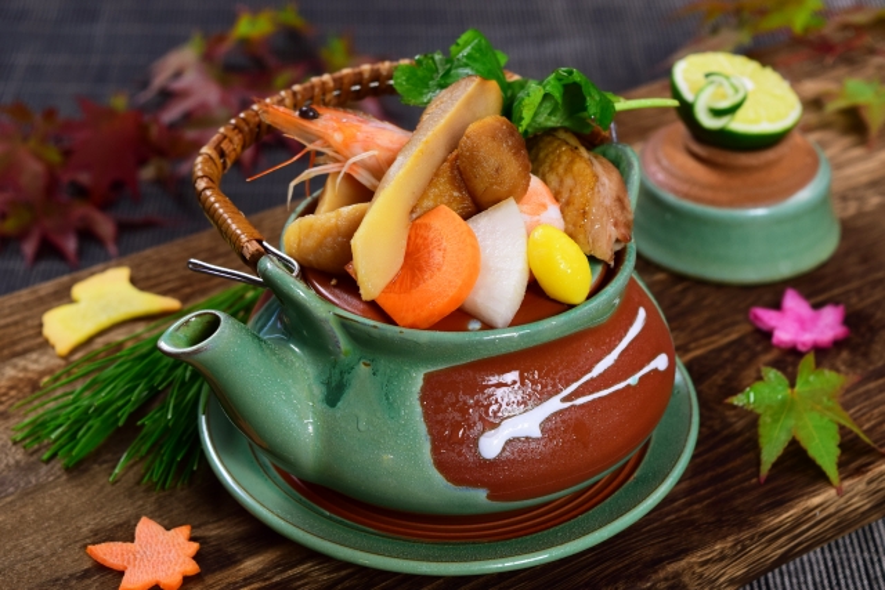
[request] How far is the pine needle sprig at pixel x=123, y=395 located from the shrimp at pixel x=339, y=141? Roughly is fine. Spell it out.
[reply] five inches
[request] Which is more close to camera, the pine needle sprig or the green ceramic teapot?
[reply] the green ceramic teapot
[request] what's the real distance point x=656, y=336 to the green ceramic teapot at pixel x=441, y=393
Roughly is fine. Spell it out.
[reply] three inches
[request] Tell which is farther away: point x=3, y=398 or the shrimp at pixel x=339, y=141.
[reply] point x=3, y=398
